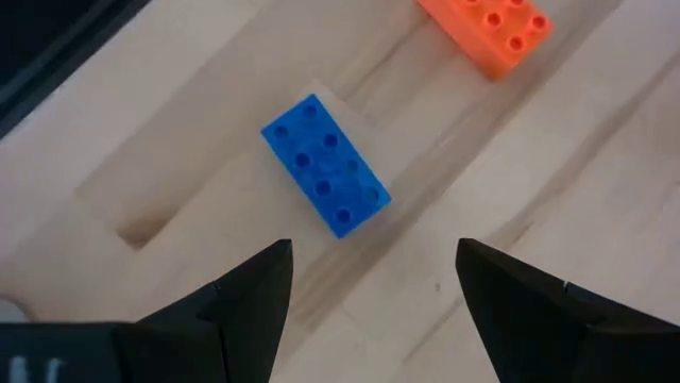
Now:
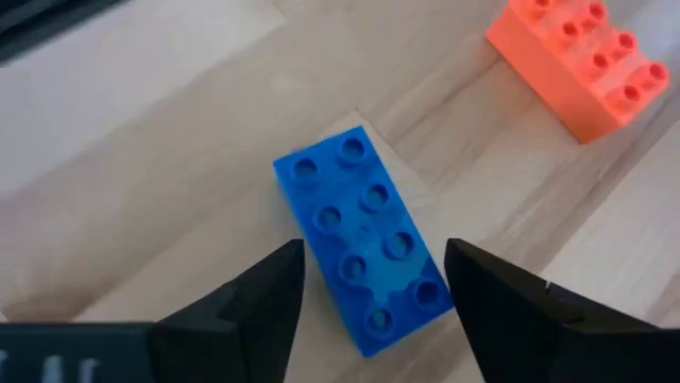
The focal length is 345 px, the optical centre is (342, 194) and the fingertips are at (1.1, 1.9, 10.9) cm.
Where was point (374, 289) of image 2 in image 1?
[337, 198]
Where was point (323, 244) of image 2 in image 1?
[301, 177]
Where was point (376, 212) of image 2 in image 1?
[332, 152]
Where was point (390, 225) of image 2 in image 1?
[342, 158]
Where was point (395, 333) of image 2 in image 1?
[354, 222]
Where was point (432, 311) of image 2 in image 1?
[377, 205]
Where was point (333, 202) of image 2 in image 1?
[302, 150]
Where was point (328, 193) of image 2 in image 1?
[298, 145]
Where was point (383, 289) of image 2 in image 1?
[342, 197]
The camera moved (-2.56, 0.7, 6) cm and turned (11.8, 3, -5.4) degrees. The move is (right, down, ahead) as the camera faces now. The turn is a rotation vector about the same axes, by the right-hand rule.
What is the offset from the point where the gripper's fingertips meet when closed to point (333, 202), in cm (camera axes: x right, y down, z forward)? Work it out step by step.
Match in image 1: (302, 150)
Lens distortion: small
With the camera's turn undone = (302, 150) rotated by (-11.8, -3, 5.4) degrees = (285, 217)
Parallax in x = 285 - 333 = -48 px
Pixels from centre = 285 - 342 = -57 px
Depth = (focal length * move right - pixels from centre * move ahead) / parallax = (345 * (-2.56) - (-57) * 6) / (-48) = (-883.2 - (-342)) / (-48) = -541.2 / (-48) = 11.3 cm
Right of the camera = (x - centre x) * depth / focal length = (333 - 342) * 11.3 / 345 = -0.3 cm
Down from the camera = (y - centre y) * depth / focal length = (202 - 194) * 11.3 / 345 = 0.3 cm
Offset = (right, down, depth) - fingertips = (-0.3, 0.3, 11.3) - (1.1, 1.9, 10.9) = (-1.4, -1.6, 0.4) cm
Between the fingers? maybe
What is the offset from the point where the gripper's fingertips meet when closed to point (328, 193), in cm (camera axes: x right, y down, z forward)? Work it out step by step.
Match in image 1: (298, 145)
Lens distortion: small
With the camera's turn undone = (298, 145) rotated by (-11.8, -3, 5.4) degrees = (281, 211)
Parallax in x = 281 - 328 = -47 px
Pixels from centre = 281 - 342 = -61 px
Depth = (focal length * move right - pixels from centre * move ahead) / parallax = (345 * (-2.56) - (-61) * 6) / (-47) = (-883.2 - (-366)) / (-47) = -517.2 / (-47) = 11.0 cm
Right of the camera = (x - centre x) * depth / focal length = (328 - 342) * 11.0 / 345 = -0.4 cm
Down from the camera = (y - centre y) * depth / focal length = (193 - 194) * 11.0 / 345 = 0.0 cm
Offset = (right, down, depth) - fingertips = (-0.4, 0.0, 11.0) - (1.1, 1.9, 10.9) = (-1.5, -1.9, 0.1) cm
Between the fingers? maybe
